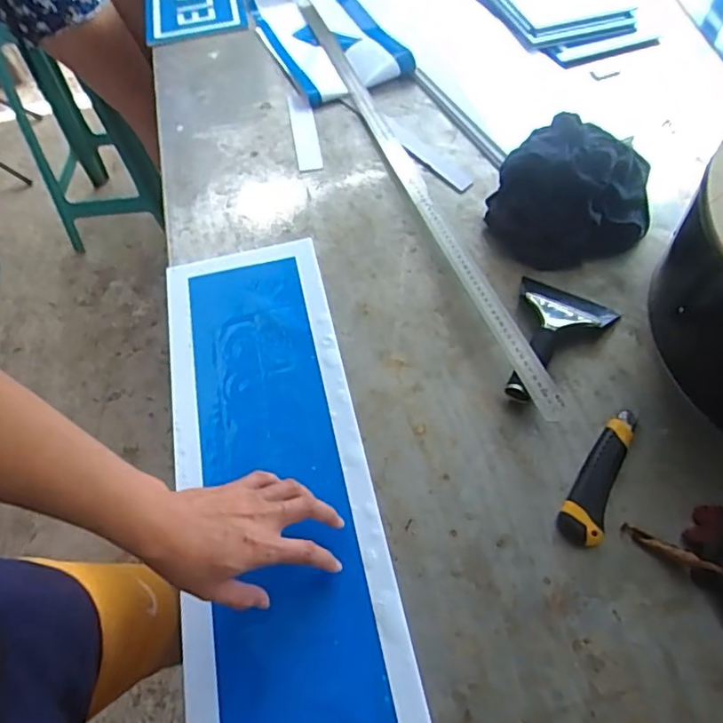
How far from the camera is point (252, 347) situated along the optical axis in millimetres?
698

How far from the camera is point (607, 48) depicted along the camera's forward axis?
1.032m

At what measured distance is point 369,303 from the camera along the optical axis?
0.728m

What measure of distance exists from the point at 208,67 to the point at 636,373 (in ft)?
3.001

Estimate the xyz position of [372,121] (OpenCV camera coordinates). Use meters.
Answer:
(0.018, -0.384, 0.920)

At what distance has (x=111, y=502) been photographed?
0.408 m

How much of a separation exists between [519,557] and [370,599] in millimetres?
145

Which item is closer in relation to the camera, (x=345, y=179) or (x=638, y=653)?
(x=638, y=653)

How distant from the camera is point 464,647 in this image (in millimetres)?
505

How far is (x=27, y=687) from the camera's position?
430 millimetres

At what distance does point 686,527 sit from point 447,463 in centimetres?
23.1

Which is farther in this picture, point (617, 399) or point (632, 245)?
point (632, 245)

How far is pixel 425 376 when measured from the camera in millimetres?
664

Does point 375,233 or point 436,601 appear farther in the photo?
point 375,233

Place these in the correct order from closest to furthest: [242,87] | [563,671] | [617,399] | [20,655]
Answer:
[20,655] → [563,671] → [617,399] → [242,87]

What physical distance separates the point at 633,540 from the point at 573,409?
0.478 feet

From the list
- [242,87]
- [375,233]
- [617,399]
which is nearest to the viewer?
[617,399]

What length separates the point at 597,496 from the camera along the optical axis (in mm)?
568

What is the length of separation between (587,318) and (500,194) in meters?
0.219

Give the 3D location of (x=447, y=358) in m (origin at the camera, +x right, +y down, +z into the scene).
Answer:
(0.101, -0.004, 0.676)

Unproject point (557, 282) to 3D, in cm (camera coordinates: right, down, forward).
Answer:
(24.9, -10.0, 73.3)

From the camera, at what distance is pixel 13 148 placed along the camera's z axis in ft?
7.187

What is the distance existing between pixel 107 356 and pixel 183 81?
0.836m
